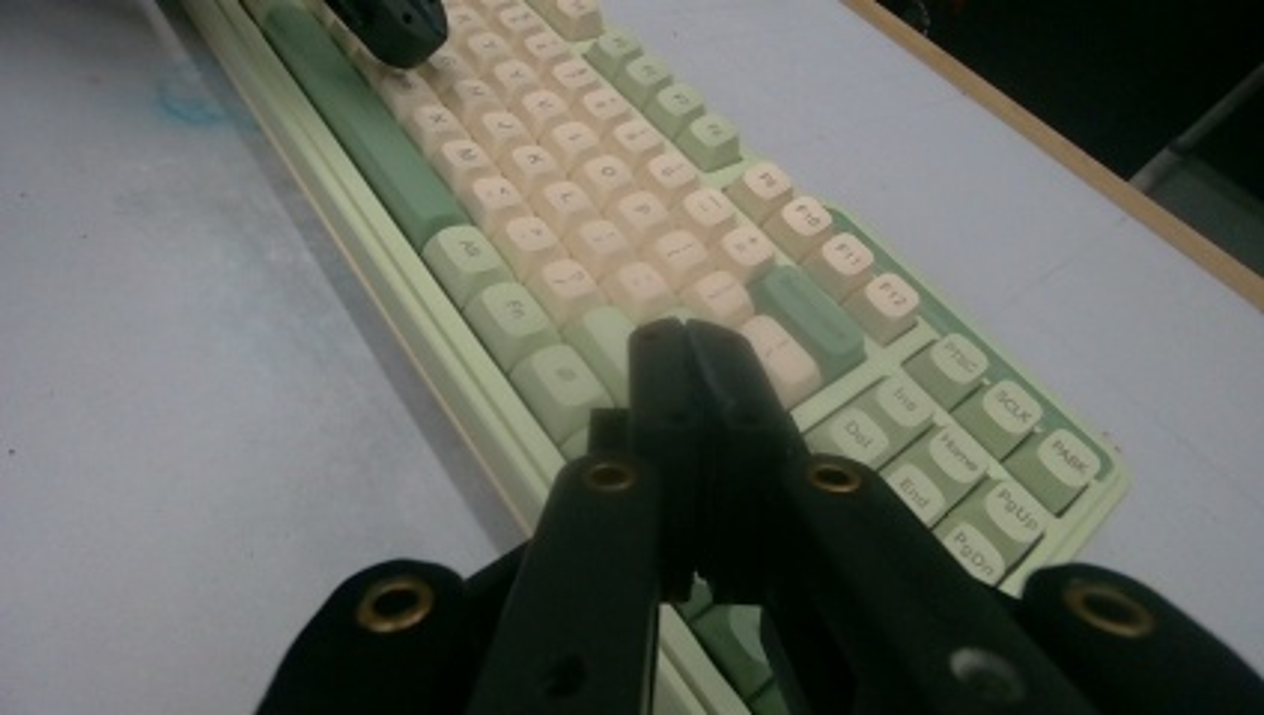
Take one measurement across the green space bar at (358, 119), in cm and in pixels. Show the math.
Physical size: about 1.6 cm
Edge pixels: (338, 134), (379, 105)
Size in the image = sqrt((379 - 338)^2 + (134 - 105)^2) = 50 px
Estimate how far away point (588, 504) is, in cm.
6.9
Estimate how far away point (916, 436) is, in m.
0.17
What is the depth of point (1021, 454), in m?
0.18
